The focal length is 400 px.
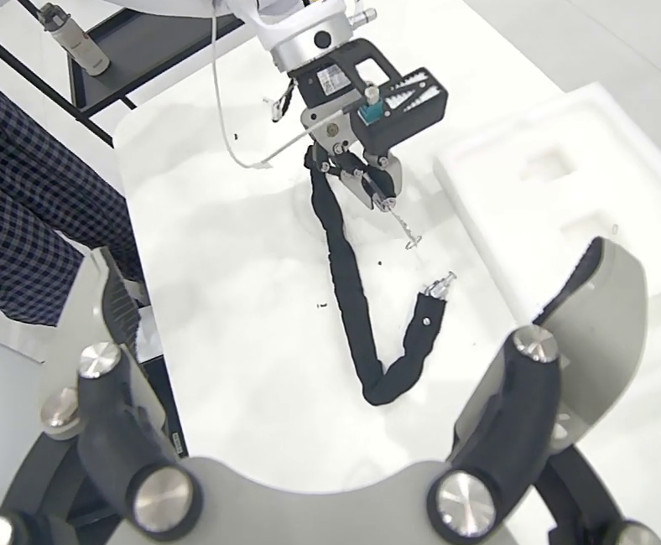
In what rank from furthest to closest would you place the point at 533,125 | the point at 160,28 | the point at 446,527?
the point at 160,28
the point at 533,125
the point at 446,527

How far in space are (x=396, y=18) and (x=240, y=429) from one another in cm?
62.4

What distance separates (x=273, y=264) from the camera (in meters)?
0.518

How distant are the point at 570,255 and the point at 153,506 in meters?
0.433

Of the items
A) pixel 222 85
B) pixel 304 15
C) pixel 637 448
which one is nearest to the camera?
pixel 304 15

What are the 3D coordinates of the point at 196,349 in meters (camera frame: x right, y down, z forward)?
(-0.171, 0.095, 0.512)

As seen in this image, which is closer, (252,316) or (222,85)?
(252,316)

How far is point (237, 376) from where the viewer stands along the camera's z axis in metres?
0.488

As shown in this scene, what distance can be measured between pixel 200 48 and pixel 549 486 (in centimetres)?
119.6

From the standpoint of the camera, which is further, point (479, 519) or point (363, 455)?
point (363, 455)

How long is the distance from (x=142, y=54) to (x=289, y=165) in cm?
82.2

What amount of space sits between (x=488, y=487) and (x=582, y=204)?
0.429 meters

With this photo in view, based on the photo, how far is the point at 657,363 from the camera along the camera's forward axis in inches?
13.74

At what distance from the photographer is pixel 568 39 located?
1.138 m

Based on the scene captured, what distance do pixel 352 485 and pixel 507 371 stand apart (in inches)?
15.61

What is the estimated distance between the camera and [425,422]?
422 millimetres

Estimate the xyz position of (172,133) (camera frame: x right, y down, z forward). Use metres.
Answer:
(-0.265, -0.228, 0.633)

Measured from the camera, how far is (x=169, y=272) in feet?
1.817

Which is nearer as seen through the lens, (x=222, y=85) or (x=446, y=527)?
(x=446, y=527)

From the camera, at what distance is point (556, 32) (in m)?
1.157

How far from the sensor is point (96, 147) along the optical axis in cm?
154.8

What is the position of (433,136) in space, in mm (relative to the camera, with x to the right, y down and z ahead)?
(131, -179, 509)

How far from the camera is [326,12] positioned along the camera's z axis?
0.304 metres
